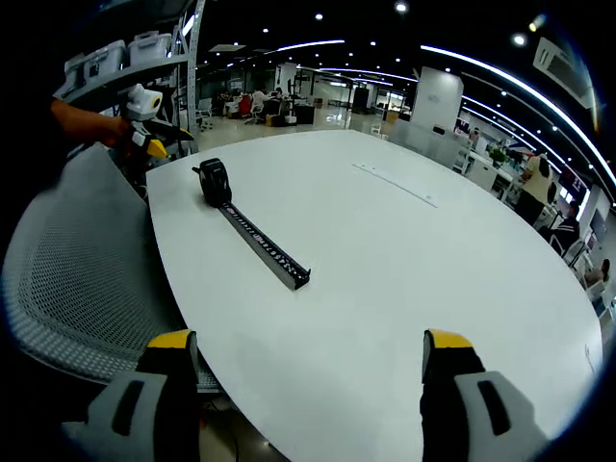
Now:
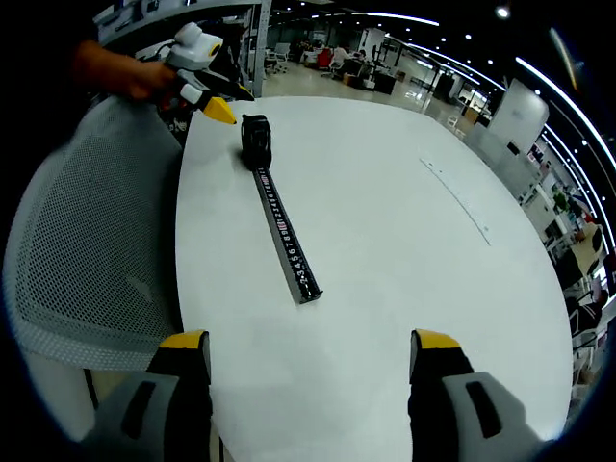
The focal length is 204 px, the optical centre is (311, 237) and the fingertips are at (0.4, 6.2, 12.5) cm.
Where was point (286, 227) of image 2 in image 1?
[262, 238]
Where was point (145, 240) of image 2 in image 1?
[137, 272]
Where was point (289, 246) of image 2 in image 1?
[269, 250]
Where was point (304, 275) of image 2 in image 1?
[290, 266]
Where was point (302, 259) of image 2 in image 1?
[284, 255]
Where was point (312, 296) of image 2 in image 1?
[303, 278]
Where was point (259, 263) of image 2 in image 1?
[248, 270]
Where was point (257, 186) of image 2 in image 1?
[226, 217]
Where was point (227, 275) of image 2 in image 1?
[223, 286]
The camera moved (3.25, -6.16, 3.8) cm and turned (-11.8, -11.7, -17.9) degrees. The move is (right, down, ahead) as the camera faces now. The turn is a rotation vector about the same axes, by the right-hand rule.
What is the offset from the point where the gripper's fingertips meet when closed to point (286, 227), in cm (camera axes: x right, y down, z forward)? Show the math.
Same point in image 1: (262, 238)
Lens distortion: small
Corrected for the turn = (262, 238) rotated by (11.8, 11.7, 17.9) degrees = (312, 188)
Shift in y = 188 − 227 = -39 px
Pixels from centre = 188 − 237 = -49 px
Depth = (focal length × move down − pixels from centre × move ahead) / shift = (204 × (-6.16) − (-49) × 3.8) / (-39) = (-1256.64 − (-186.2)) / (-39) = -1070.44 / (-39) = 27.4 cm
Right of the camera = (x − centre x) × depth / focal length = (286 − 311) × 27.4 / 204 = -3.4 cm
Down from the camera = (y − centre y) × depth / focal length = (227 − 237) × 27.4 / 204 = -1.3 cm
Offset = (right, down, depth) − fingertips = (-3.4, -1.3, 27.4) − (0.4, 6.2, 12.5) = (-3.8, -7.5, 14.9) cm
Would the fingertips close on that exact spot? no
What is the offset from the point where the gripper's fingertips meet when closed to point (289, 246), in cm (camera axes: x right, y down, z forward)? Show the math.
Same point in image 1: (269, 250)
Lens distortion: small
Corrected for the turn = (269, 250) rotated by (11.8, 11.7, 17.9) degrees = (315, 201)
Shift in y = 201 − 246 = -45 px
Pixels from centre = 201 − 237 = -36 px
Depth = (focal length × move down − pixels from centre × move ahead) / shift = (204 × (-6.16) − (-36) × 3.8) / (-45) = (-1256.64 − (-136.8)) / (-45) = -1119.84 / (-45) = 24.9 cm
Right of the camera = (x − centre x) × depth / focal length = (289 − 311) × 24.9 / 204 = -2.7 cm
Down from the camera = (y − centre y) × depth / focal length = (246 − 237) × 24.9 / 204 = 1.1 cm
Offset = (right, down, depth) − fingertips = (-2.7, 1.1, 24.9) − (0.4, 6.2, 12.5) = (-3.1, -5.1, 12.4) cm
Would the fingertips close on that exact spot? no
